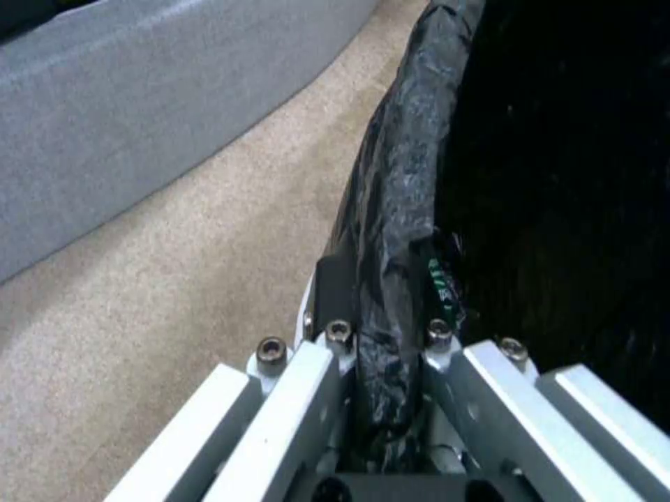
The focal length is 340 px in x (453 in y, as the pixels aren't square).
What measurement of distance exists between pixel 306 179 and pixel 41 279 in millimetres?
349

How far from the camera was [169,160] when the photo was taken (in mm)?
466

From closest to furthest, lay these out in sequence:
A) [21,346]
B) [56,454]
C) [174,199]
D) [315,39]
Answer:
1. [56,454]
2. [21,346]
3. [174,199]
4. [315,39]

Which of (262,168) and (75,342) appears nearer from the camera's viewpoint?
(75,342)

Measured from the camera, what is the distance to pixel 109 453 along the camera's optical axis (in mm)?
338

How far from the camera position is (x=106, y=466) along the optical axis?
0.33 m

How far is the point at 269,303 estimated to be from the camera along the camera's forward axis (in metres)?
0.43

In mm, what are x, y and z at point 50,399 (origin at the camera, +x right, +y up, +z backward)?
(-298, -117, -353)

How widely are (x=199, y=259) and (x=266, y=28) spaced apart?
25.9cm

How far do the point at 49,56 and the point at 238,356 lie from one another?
0.29 m

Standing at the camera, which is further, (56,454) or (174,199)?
(174,199)

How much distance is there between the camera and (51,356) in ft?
1.22

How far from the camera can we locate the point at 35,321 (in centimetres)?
38.5

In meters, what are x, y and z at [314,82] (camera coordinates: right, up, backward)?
(-0.036, 0.232, -0.619)

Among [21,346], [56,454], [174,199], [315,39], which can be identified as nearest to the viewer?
[56,454]

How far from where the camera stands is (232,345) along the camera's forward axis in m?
0.40

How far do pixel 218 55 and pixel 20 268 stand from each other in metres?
0.30

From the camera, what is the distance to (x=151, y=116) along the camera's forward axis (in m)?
0.42

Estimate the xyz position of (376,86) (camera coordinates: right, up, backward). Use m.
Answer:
(0.080, 0.233, -0.637)

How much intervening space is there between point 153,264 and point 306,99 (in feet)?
1.07

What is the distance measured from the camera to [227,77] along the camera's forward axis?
46.8 cm

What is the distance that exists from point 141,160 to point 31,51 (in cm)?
13.6

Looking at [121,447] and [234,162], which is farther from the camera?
[234,162]
